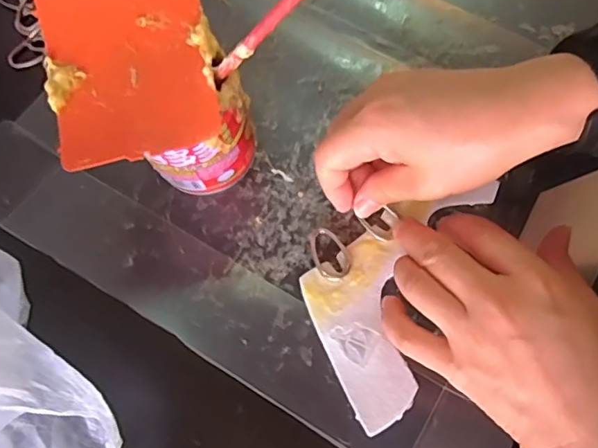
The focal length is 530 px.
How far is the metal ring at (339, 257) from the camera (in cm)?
30.9
